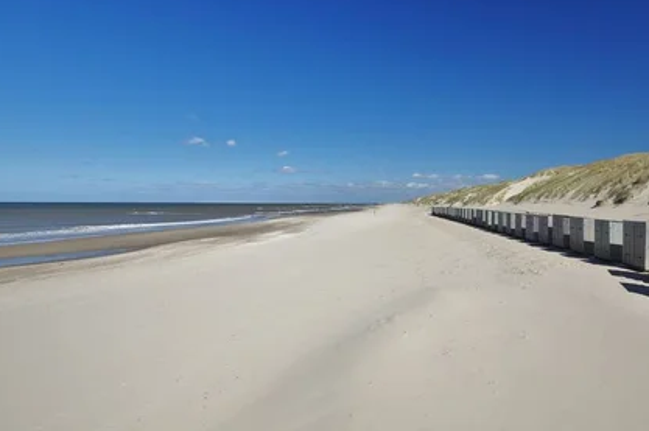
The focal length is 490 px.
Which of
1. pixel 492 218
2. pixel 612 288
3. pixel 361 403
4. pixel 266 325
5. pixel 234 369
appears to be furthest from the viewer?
pixel 492 218

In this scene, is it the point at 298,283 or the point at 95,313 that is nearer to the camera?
the point at 95,313

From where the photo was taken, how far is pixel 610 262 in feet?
41.1

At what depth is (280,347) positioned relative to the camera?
6545mm

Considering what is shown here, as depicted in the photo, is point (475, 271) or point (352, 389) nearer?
point (352, 389)

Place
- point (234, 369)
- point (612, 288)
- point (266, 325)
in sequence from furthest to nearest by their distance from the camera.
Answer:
point (612, 288), point (266, 325), point (234, 369)

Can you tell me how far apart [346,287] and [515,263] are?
5.44 m

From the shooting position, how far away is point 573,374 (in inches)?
197

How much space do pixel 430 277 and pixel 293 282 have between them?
310cm

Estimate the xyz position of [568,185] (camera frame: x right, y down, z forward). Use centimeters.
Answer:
(2070, -247, 3953)

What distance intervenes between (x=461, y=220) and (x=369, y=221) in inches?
313

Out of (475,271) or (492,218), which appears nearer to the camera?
(475,271)

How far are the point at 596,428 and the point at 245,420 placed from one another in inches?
119

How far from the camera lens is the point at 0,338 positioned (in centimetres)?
787

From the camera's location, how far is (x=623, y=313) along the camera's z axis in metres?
7.19

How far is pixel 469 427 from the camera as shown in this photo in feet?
13.5

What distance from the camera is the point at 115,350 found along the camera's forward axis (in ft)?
22.4

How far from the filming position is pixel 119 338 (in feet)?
24.3

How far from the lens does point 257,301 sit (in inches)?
371

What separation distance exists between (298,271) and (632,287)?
7.72 metres

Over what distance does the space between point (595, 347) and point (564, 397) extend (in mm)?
1615

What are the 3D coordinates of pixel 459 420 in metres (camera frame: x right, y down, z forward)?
(1.18, 1.78, 4.22)

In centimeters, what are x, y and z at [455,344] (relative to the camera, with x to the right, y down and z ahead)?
(167, 164, 616)
